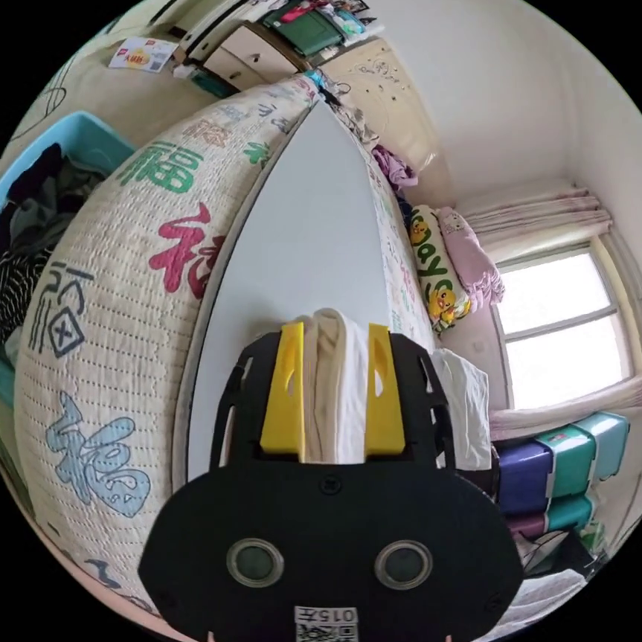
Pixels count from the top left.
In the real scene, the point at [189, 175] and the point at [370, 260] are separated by 49.9 centimetres, point to point.
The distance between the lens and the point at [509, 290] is 167.5 centimetres.
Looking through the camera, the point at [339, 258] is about 42.5 centimetres away.
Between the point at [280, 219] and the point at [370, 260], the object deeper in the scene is the point at [370, 260].
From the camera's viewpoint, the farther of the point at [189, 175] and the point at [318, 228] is the point at [318, 228].
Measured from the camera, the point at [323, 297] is 33.8 centimetres away.
